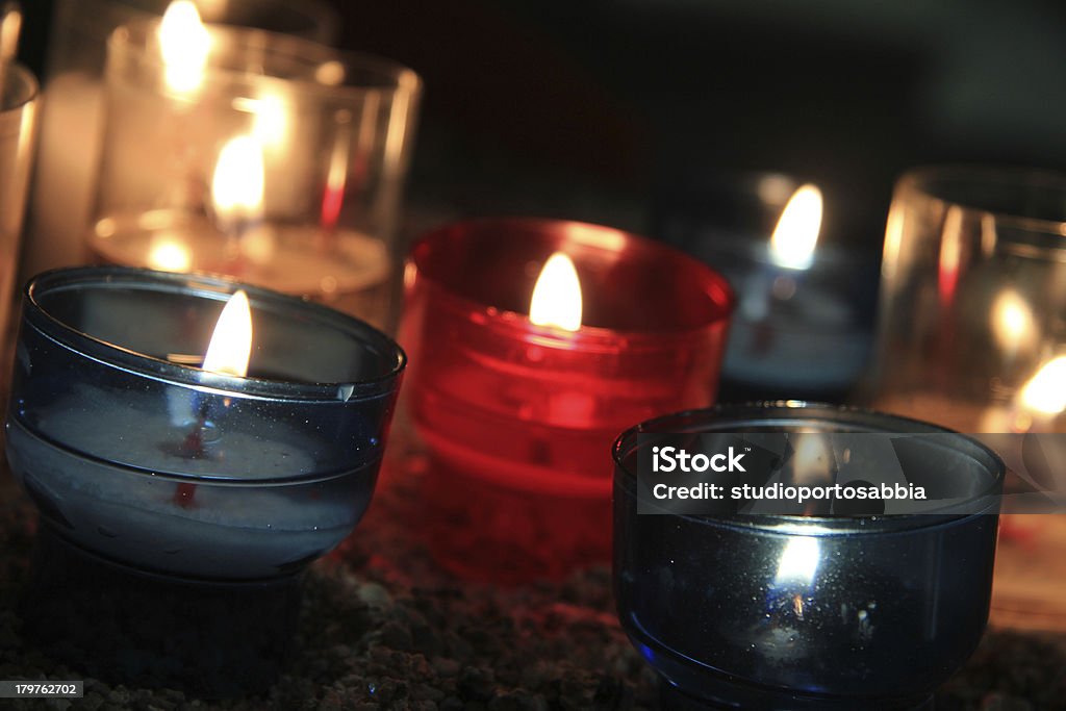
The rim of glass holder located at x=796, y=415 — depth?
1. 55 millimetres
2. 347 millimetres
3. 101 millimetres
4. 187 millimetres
2. 347 millimetres
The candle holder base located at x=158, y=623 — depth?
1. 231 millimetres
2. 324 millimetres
2. 324 millimetres
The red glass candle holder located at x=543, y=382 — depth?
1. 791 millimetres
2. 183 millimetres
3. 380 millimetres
3. 380 millimetres
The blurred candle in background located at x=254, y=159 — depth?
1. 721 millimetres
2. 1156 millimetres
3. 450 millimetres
3. 450 millimetres
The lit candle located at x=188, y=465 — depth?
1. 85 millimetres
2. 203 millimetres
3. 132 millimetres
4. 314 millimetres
4. 314 millimetres
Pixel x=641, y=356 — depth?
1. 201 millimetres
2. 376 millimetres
2. 376 millimetres
